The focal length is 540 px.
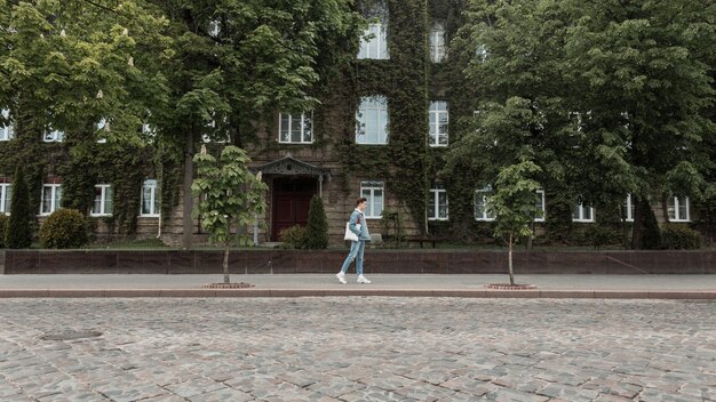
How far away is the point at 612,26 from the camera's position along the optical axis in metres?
15.6

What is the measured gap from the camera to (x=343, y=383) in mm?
4719

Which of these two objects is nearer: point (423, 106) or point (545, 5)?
point (545, 5)

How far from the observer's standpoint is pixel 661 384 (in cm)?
473

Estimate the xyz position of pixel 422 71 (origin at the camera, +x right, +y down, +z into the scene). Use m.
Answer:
(3.26, -6.55, 27.16)

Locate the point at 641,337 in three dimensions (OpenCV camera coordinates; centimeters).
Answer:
(374, 181, 711)

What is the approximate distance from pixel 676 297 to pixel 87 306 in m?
12.4

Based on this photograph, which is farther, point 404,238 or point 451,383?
point 404,238

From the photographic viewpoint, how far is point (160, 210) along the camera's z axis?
26.6 m

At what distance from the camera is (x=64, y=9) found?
14.2m

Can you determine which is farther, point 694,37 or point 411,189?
point 411,189

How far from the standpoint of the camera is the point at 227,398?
4.26 meters

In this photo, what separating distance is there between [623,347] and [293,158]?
21046 millimetres

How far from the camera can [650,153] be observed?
17.4m

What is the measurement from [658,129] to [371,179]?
1355 cm

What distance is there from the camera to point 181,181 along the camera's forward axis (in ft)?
87.6

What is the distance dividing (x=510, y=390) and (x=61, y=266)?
589 inches

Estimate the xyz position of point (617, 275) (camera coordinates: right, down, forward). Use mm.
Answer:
(7712, 2230, 16016)

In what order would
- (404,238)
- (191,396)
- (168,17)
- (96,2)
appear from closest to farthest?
(191,396), (96,2), (168,17), (404,238)

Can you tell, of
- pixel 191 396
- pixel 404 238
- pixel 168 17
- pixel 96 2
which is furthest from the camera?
pixel 404 238

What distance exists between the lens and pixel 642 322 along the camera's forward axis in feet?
27.9

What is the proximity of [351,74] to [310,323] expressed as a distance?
68.2 feet

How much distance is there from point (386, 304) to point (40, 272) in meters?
11.0
